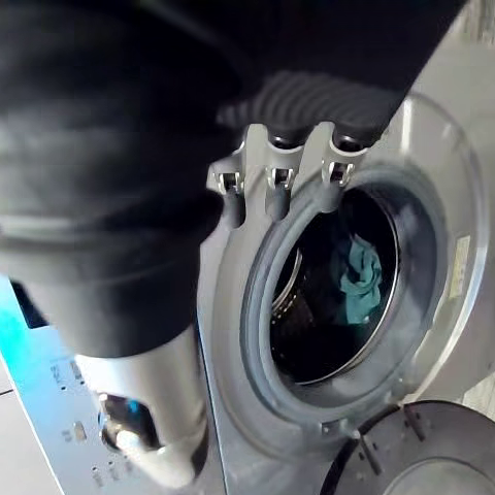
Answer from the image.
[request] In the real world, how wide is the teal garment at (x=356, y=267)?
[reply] 7.9 cm
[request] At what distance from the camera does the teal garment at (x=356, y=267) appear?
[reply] 49.9 cm
